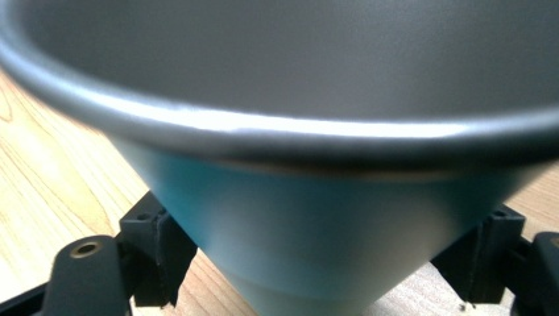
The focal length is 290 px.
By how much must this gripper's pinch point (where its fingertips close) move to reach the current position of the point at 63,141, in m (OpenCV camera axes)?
(-0.160, -0.018, 0.088)

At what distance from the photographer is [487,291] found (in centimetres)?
7.3

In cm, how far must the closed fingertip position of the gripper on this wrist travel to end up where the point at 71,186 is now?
15.1

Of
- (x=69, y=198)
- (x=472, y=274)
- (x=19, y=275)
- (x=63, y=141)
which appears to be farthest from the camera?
(x=63, y=141)

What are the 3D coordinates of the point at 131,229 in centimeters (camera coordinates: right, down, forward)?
(-3.6, 1.8, 7.0)

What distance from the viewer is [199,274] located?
13.8cm

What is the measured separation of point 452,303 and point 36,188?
0.235 metres

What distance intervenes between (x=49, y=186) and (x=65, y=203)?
0.021 meters

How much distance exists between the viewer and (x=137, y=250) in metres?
0.071

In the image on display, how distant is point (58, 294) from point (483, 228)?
0.092 metres

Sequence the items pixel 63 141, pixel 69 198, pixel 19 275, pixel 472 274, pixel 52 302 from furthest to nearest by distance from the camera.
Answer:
1. pixel 63 141
2. pixel 69 198
3. pixel 19 275
4. pixel 472 274
5. pixel 52 302

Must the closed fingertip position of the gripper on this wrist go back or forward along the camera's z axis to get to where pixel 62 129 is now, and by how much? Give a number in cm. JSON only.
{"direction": "forward", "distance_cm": 9.6}

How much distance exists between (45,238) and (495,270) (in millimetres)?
200

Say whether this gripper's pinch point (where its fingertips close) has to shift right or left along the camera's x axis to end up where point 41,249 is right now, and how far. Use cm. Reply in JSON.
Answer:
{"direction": "left", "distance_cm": 13.5}

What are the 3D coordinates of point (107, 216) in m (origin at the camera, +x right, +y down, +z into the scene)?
(-0.097, 0.033, 0.161)

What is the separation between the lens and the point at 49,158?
0.191 metres

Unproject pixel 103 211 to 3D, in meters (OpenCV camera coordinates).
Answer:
(-0.101, 0.031, 0.164)

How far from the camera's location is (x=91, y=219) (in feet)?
0.526

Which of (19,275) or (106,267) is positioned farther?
(19,275)

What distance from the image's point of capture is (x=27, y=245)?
15.3cm

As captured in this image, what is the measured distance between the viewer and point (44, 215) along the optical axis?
0.164m

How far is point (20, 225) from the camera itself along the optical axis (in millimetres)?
160

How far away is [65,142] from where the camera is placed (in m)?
0.199

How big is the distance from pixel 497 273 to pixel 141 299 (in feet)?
0.299

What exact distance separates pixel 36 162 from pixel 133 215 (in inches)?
6.77

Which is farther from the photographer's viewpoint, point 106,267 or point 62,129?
point 62,129
